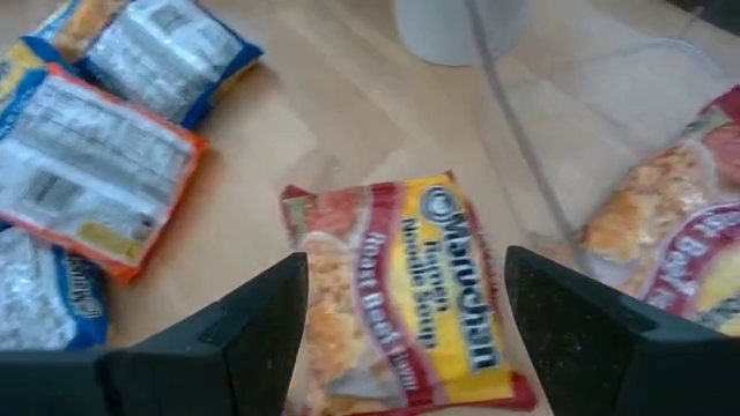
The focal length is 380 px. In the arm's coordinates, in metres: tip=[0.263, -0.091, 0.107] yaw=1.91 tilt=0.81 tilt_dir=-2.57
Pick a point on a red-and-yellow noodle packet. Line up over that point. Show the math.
Red-and-yellow noodle packet: pixel (404, 288)
Where the gripper would land: (430, 314)
Gap right in the image ≈ -0.012 m
Gap up in the image ≈ 0.013 m
Image right, in the arm's axes = (cos(yaw), sin(yaw)) = (cos(1.91), sin(1.91)) = (-0.333, 0.943)
Image up, in the arm's axes = (-sin(yaw), cos(yaw)) = (-0.943, -0.333)
Move = gap right × image right + gap up × image up = -0.012 × (-0.333, 0.943) + 0.013 × (-0.943, -0.333) = (-0.008, -0.016) m
Goal = tip + move = (0.263, -0.091) + (-0.008, -0.016) = (0.255, -0.107) m
Length of the move = √((-0.008)² + (-0.016)²) = 0.018 m
Lined up before moving (within 0.02 m)? 0.018 < 0.02, so yes
